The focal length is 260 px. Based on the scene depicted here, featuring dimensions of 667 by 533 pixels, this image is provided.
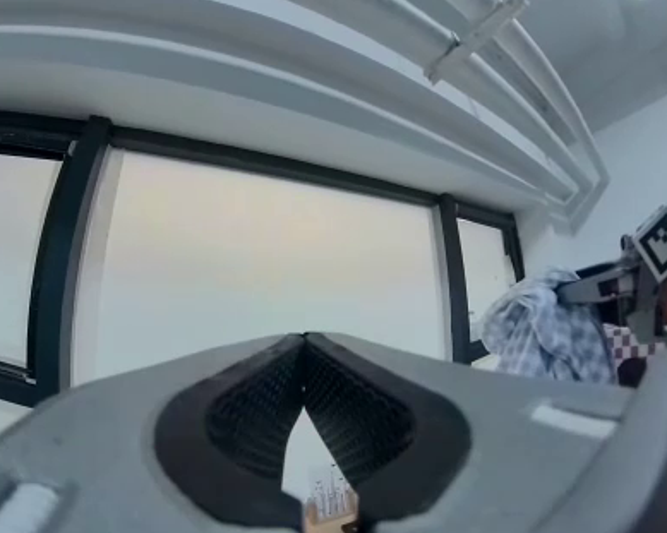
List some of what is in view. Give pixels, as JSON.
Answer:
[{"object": "cloth", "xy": [540, 329]}]

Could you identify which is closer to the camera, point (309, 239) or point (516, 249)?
point (309, 239)

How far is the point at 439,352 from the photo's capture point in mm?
1318

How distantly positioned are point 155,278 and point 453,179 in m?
1.34

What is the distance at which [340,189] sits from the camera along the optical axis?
1108mm

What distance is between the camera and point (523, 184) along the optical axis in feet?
4.72

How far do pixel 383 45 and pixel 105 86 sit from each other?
32.94 inches

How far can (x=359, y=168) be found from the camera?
1.05 meters

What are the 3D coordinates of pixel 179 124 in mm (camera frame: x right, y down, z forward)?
(-494, -443, 655)

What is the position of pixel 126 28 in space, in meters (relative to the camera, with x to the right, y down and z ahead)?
(-0.589, -0.659, 0.396)

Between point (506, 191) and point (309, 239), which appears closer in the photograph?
point (309, 239)

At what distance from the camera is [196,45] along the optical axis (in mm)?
513

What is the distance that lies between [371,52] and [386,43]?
0.09 meters

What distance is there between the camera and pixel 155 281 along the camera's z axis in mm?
722

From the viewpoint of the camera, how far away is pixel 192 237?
0.79 meters

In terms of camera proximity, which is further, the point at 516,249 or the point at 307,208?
the point at 516,249

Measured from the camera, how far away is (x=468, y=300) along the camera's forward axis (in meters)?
1.43

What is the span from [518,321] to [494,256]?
1.57 m
